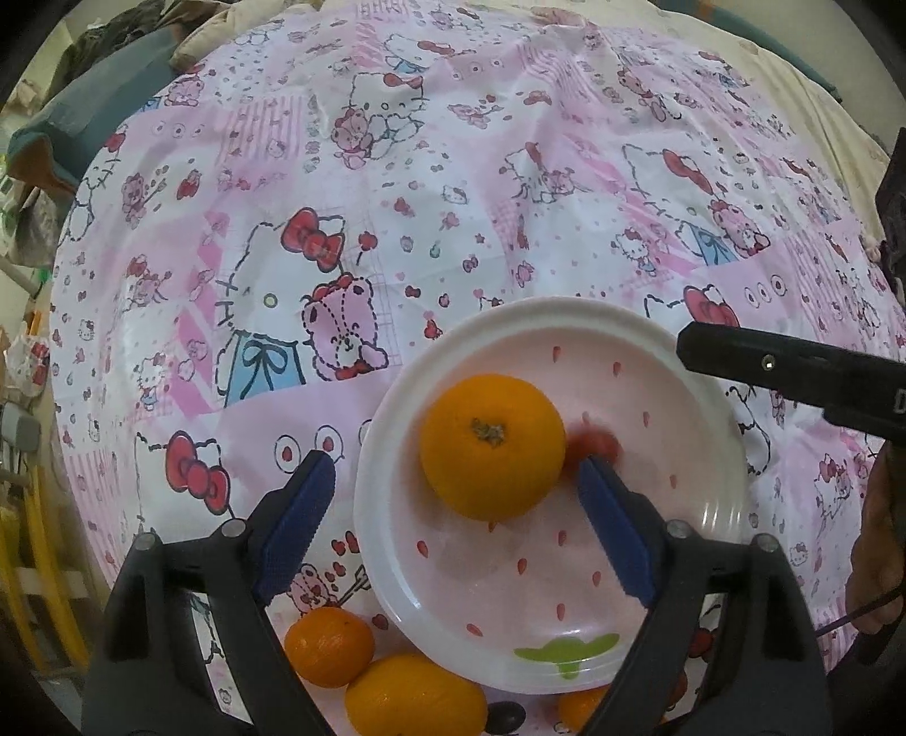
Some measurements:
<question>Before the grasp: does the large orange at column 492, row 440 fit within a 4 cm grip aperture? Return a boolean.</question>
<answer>false</answer>
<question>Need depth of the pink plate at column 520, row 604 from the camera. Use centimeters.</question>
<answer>14.0 cm</answer>
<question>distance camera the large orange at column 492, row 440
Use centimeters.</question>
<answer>12.5 cm</answer>
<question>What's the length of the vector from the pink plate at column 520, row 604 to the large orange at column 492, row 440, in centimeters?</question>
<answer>9.4 cm</answer>
